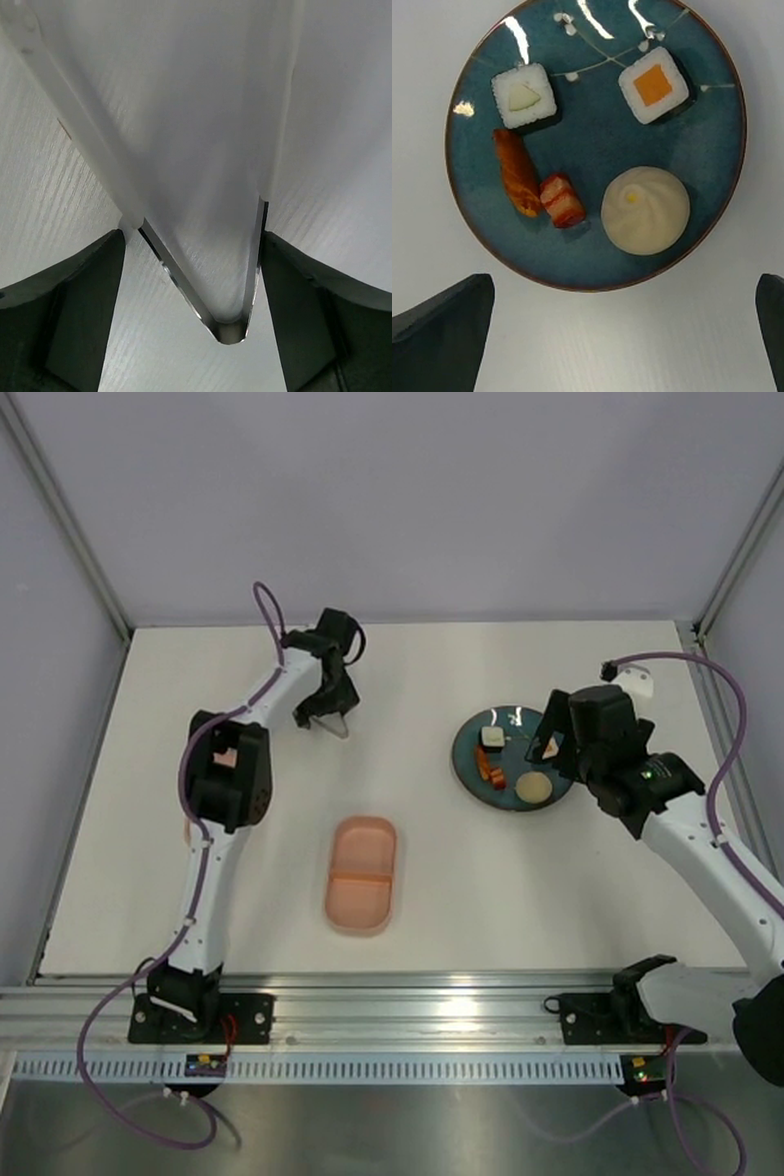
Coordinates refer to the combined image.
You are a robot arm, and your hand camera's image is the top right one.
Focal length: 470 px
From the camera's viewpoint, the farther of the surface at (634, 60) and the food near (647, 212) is the surface at (634, 60).
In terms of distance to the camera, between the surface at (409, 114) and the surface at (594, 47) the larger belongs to the surface at (409, 114).
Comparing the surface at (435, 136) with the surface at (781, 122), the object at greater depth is the surface at (435, 136).
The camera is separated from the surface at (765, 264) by 30.7 centimetres.
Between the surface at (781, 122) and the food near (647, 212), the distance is 11.6 centimetres.
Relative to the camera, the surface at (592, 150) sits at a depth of 34.3 centimetres.
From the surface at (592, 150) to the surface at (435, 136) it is 13.7 centimetres.
